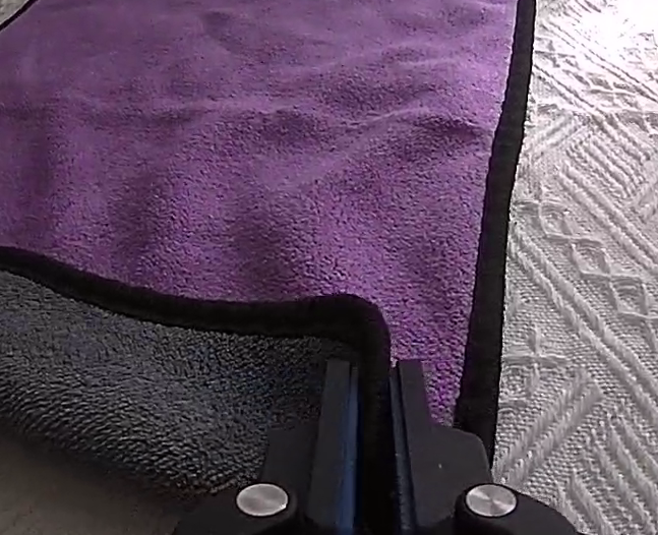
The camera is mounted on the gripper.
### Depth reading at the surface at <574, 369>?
Roughly 5.8 inches from the viewpoint.

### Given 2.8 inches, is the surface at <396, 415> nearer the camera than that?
no

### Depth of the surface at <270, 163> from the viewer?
Roughly 8.0 inches from the viewpoint.

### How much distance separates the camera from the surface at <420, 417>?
I'd say 4.0 inches.

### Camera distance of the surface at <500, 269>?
Estimated at 6.5 inches.

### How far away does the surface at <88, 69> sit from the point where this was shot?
About 10.5 inches from the camera.

